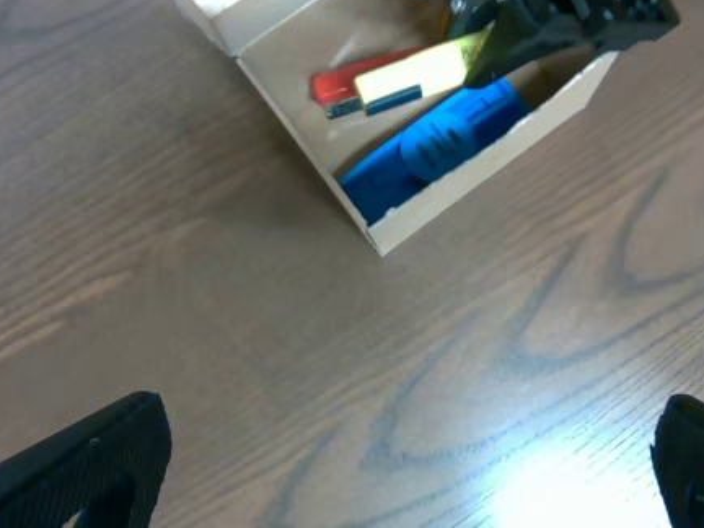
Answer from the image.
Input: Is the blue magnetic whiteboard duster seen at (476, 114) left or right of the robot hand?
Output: right
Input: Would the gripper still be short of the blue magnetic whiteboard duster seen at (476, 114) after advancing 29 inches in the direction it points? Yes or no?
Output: No
